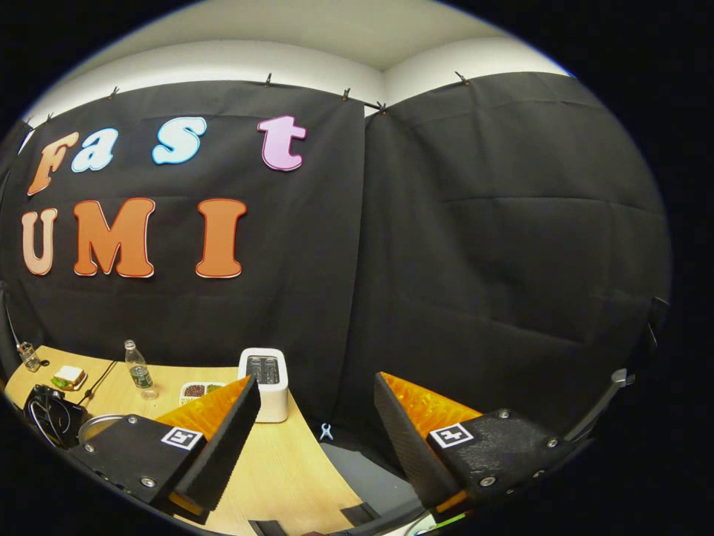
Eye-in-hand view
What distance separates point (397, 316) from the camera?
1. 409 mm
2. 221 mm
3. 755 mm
3. 755 mm
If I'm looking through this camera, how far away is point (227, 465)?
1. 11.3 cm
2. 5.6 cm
2. 5.6 cm
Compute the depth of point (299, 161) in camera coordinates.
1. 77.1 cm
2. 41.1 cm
1. 77.1 cm
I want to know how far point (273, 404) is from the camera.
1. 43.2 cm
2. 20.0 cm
1. 43.2 cm
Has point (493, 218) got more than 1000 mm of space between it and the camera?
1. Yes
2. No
2. No
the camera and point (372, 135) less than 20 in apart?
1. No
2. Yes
1. No
